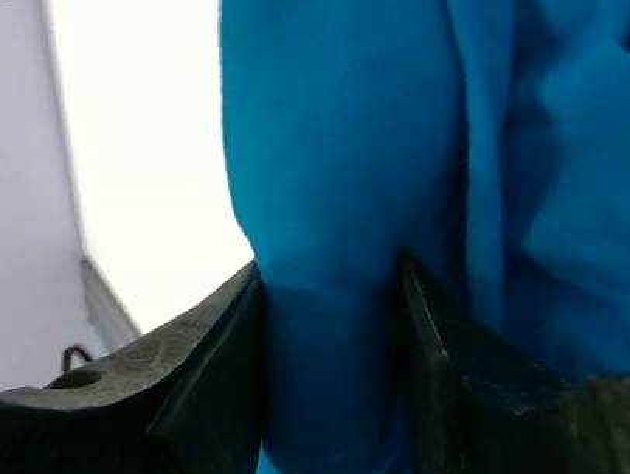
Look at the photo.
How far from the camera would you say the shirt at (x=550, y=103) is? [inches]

4.2

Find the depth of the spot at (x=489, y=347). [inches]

3.5

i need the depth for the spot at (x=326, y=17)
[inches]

4.4

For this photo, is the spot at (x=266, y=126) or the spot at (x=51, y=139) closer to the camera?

spot at (x=266, y=126)

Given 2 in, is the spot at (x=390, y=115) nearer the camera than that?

No

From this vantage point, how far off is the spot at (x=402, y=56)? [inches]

4.4

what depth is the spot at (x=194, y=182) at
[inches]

12.6

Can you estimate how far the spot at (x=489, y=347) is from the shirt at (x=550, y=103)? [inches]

1.9

